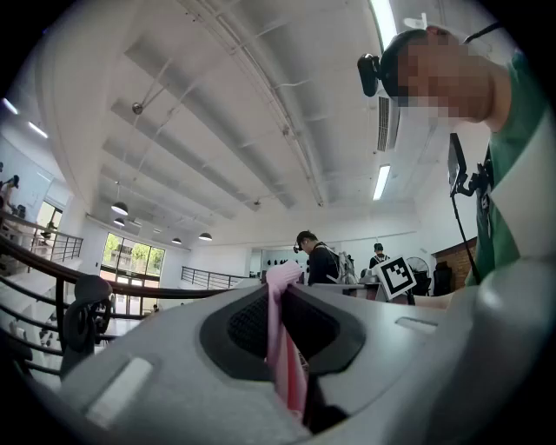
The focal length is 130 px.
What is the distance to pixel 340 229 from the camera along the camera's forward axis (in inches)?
166.40

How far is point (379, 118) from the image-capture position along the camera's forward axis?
4.109ft

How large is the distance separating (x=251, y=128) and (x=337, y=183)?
2.748 metres

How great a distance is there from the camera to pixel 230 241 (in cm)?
606.0

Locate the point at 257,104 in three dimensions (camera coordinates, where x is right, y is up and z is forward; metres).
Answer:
(-0.372, 2.033, 1.856)

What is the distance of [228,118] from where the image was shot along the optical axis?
6.893ft

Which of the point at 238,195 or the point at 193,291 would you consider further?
the point at 238,195

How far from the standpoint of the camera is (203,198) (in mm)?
5000

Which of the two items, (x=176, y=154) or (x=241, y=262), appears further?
(x=241, y=262)

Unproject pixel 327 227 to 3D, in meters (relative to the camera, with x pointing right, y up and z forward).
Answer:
(1.725, -0.250, 4.438)

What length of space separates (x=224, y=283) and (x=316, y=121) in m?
6.724

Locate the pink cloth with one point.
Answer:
(282,348)

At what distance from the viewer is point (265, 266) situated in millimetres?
6670

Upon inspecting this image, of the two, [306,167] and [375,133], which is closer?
[375,133]

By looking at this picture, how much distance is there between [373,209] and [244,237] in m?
5.236

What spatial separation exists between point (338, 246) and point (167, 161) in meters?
6.007

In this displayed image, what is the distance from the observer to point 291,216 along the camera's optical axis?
5164mm

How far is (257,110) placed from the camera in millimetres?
1969
